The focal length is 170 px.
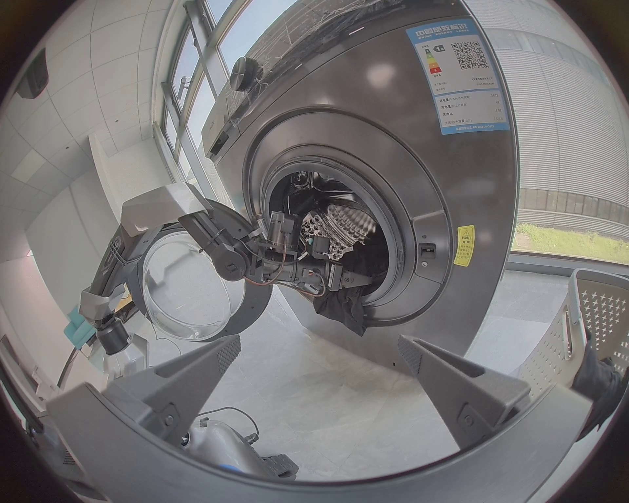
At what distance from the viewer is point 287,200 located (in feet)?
1.365

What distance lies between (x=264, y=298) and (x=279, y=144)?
0.414 meters

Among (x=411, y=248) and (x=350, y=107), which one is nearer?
(x=350, y=107)

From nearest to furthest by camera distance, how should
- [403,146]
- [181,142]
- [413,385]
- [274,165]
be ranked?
[403,146] → [274,165] → [413,385] → [181,142]

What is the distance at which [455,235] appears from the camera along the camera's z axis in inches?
6.21

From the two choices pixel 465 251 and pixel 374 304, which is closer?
pixel 465 251

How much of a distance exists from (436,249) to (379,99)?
18.2 centimetres

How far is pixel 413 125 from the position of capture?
0.411 feet

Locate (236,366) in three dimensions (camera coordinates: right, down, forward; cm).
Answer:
(-35.7, 52.5, 63.8)

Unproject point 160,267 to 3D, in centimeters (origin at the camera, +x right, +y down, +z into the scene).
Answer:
(-40.1, 4.2, 34.3)

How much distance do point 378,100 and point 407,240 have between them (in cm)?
17.0

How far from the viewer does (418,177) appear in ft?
0.507

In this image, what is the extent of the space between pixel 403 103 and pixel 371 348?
21.08 inches

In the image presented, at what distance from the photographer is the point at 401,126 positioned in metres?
0.133

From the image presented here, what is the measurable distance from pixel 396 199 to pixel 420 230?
1.89 inches

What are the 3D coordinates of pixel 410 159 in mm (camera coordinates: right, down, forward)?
(98, -94, 149)

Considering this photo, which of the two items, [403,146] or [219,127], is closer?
[403,146]

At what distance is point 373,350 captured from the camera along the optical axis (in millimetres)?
435

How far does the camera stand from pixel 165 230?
13.25 inches

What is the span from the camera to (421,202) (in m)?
0.169

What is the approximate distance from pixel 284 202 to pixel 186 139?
2.736 meters

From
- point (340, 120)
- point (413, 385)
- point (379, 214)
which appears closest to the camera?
point (340, 120)

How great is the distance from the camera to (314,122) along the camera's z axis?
186mm
